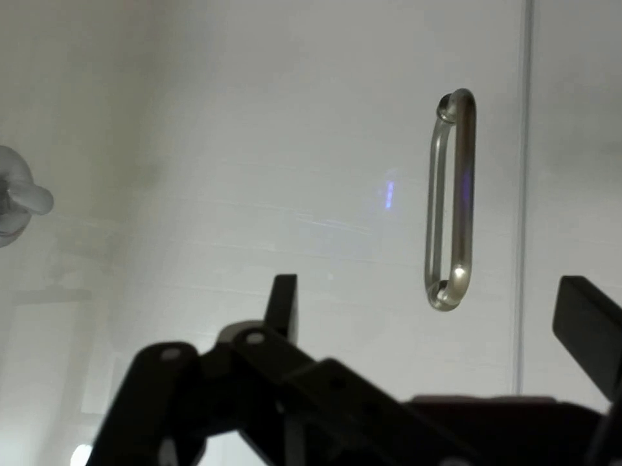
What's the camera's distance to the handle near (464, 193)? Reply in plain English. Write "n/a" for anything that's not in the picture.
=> The depth of the handle near (464, 193) is 0.434m.
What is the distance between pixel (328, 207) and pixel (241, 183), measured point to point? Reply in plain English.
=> Measured in 3D, the distance from pixel (328, 207) to pixel (241, 183) is 0.219m.
